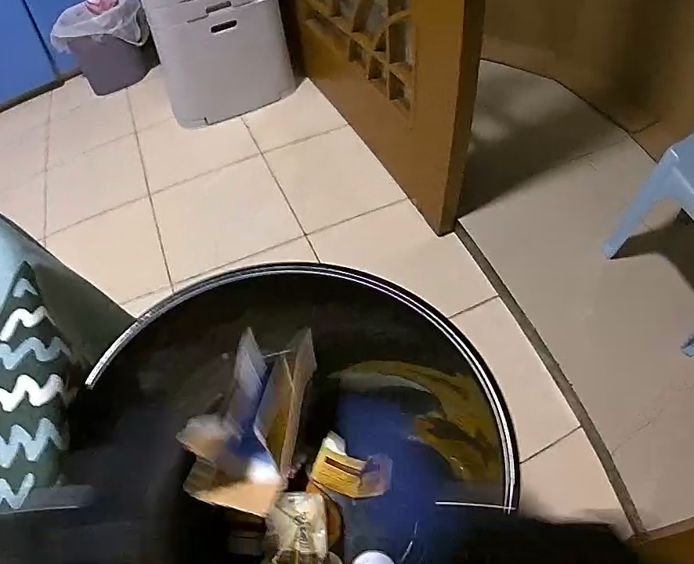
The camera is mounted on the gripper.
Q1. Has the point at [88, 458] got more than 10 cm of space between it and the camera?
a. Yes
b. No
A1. a

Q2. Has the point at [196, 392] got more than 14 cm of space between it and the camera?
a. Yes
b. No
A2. a

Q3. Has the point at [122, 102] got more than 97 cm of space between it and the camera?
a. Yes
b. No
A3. a

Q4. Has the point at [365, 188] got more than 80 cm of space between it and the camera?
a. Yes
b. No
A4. a

